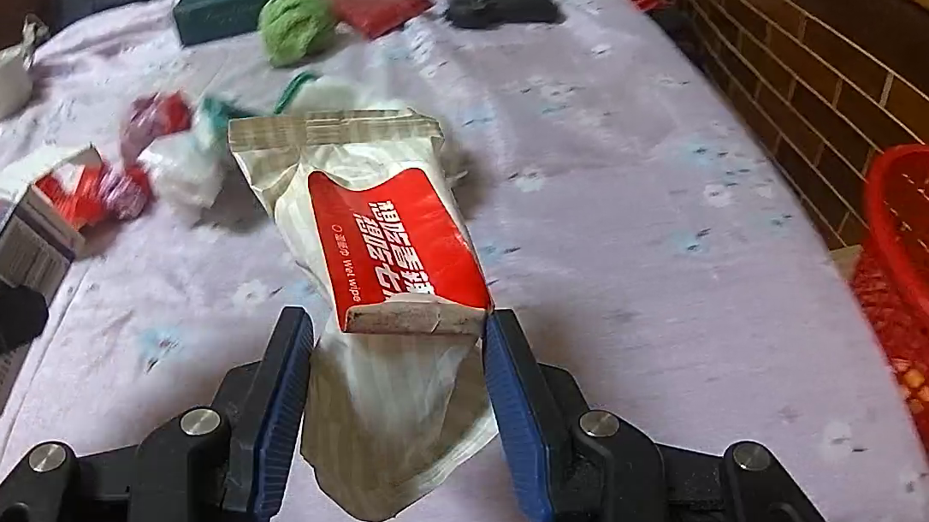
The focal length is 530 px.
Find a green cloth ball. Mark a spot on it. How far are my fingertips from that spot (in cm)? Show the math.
Where the fingertips would meet: pixel (398, 331), depth ≈ 12.9 cm
Green cloth ball: pixel (297, 21), depth ≈ 46.0 cm
Ahead = object depth - fingertip depth = 46.0 - 12.9 = 33.1 cm
Right of the fingertips ≈ -9.0 cm
Down from the fingertips ≈ -18.7 cm
Total distance = sqrt(ahead^2 + right^2 + down^2) = sqrt(33.1^2 + (-9.0)^2 + (-18.7)^2) = 39.1 cm
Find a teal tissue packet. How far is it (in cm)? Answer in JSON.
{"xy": [221, 10], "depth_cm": 55.4}
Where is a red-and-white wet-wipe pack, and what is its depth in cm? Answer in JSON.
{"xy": [358, 199], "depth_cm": 14.7}
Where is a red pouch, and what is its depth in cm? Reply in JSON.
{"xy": [372, 10], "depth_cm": 53.1}
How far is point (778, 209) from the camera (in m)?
0.243
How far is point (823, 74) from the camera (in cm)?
56.9
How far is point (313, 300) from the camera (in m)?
0.246
